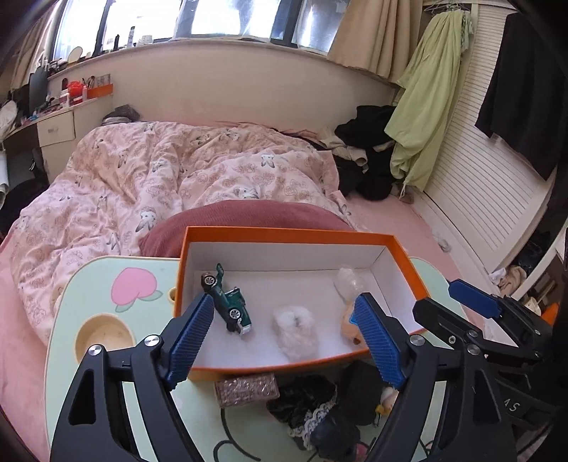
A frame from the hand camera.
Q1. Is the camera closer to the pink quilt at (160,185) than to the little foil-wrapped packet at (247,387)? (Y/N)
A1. N

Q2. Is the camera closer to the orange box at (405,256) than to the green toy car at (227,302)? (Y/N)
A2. N

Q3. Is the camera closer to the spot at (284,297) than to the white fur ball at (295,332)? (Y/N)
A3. N

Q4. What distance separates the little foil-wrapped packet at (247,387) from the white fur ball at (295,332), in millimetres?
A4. 83

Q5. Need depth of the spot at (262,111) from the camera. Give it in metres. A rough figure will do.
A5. 1.16

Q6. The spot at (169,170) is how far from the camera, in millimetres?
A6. 569

